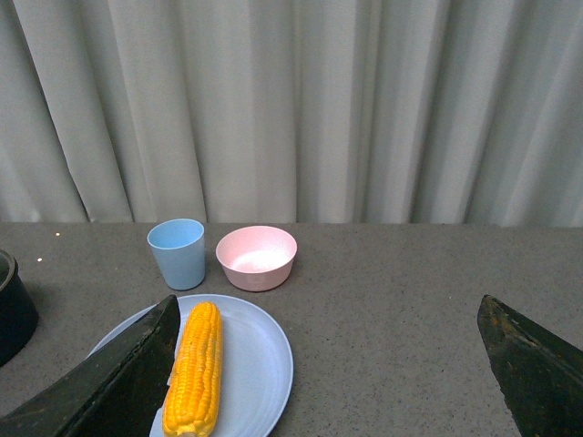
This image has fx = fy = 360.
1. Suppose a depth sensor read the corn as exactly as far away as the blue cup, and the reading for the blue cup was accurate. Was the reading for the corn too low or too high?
too high
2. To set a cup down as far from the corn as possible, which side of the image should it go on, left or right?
right
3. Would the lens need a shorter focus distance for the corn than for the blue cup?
yes
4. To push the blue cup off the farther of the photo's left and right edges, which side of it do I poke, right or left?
left
